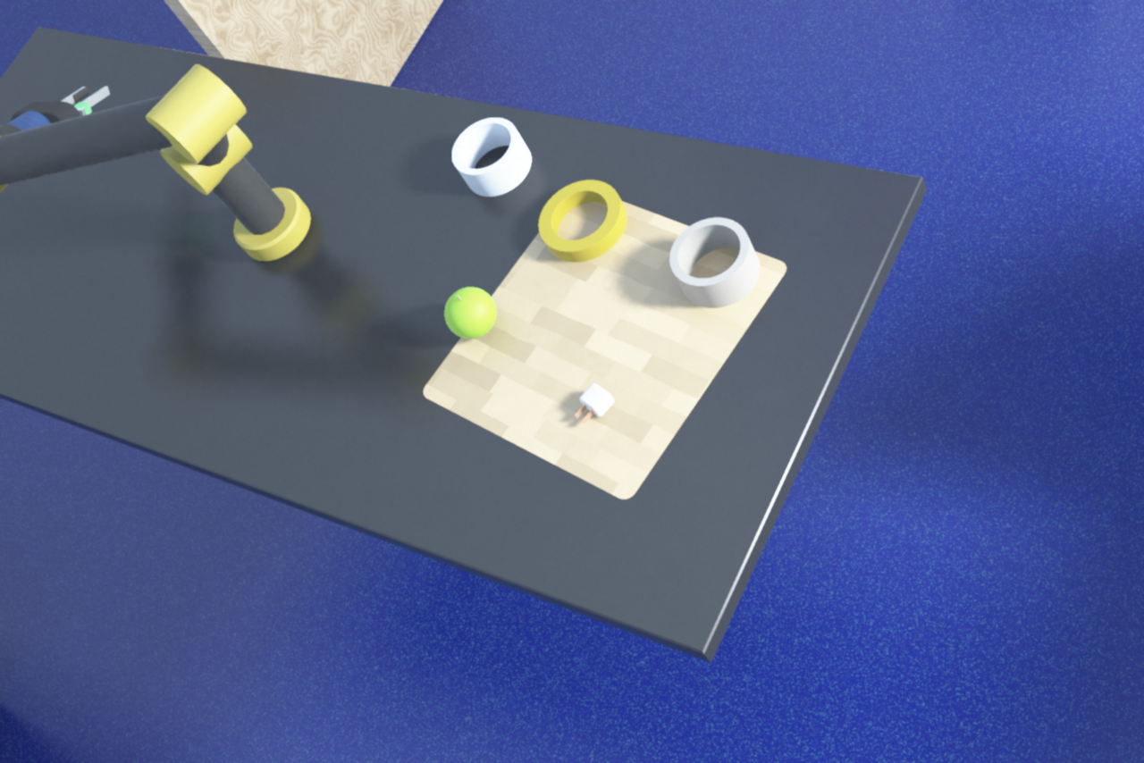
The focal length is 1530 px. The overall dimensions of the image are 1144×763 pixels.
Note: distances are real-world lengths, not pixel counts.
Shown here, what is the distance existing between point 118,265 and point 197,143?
49.1cm

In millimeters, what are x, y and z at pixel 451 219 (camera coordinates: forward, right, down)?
(2027, -159, -215)

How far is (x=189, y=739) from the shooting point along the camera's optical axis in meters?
2.720

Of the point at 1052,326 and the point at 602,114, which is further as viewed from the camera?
the point at 602,114

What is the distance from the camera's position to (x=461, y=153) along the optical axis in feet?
6.654

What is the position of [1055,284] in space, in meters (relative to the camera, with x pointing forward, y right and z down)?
(2.556, 0.809, -0.162)

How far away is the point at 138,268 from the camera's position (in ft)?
7.231

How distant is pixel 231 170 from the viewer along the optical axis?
1996mm

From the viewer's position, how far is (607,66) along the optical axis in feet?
10.503

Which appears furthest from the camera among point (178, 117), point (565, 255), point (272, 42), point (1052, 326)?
point (272, 42)

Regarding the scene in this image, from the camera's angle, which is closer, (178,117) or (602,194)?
(178,117)

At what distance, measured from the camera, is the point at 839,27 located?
9.916ft

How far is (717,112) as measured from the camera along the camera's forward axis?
3025 mm

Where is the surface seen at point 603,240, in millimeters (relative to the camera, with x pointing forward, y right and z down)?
(1887, 39, -174)

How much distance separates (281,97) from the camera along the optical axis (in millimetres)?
2282

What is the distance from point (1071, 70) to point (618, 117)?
88.1 cm

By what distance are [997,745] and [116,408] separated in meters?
1.333

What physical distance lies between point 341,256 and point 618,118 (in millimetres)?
1182

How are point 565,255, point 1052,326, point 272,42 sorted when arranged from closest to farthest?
point 565,255, point 1052,326, point 272,42

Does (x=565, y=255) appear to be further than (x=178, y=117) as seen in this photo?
Yes

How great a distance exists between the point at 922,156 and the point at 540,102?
2.776 ft

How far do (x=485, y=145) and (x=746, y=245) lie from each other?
1.506ft

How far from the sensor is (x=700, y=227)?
180.6 cm
